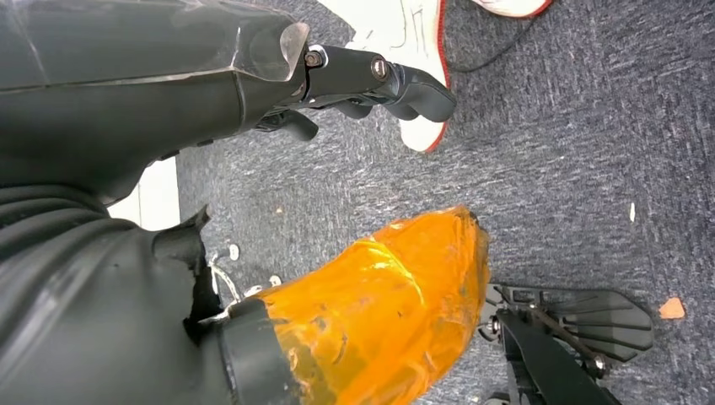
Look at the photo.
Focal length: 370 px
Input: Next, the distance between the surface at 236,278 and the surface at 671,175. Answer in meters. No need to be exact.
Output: 1.02 m
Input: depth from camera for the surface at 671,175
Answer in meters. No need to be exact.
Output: 0.45 m
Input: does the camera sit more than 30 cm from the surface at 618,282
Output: yes
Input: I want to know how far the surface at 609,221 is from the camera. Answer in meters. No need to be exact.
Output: 0.50 m
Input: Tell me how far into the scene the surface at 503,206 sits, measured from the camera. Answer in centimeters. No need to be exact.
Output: 59 cm
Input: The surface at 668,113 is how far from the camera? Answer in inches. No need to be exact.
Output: 18 in
